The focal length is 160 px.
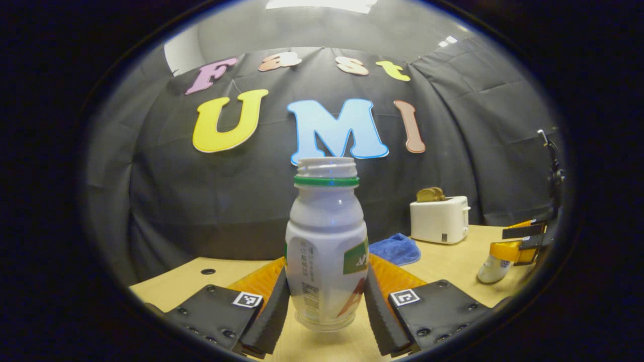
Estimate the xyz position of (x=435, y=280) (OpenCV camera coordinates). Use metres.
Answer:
(0.250, 0.243, 0.213)

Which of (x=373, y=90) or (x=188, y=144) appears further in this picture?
(x=373, y=90)

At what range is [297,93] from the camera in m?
0.585

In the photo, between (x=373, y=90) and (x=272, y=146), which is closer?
(x=272, y=146)

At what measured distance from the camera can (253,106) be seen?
0.553 metres

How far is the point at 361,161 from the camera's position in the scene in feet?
1.822

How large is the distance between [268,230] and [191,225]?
0.364 metres

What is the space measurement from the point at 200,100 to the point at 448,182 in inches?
53.93

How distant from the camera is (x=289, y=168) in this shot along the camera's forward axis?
0.534 m

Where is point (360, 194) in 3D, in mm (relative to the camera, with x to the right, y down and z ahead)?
(137, 46, 545)

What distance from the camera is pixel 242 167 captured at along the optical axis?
0.524 m

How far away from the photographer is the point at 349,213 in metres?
0.082

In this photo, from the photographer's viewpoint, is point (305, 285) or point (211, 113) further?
point (211, 113)

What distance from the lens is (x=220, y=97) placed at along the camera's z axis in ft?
1.825

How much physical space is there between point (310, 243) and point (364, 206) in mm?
496

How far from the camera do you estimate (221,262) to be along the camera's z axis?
0.451 meters

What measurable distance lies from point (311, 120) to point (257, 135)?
216 mm
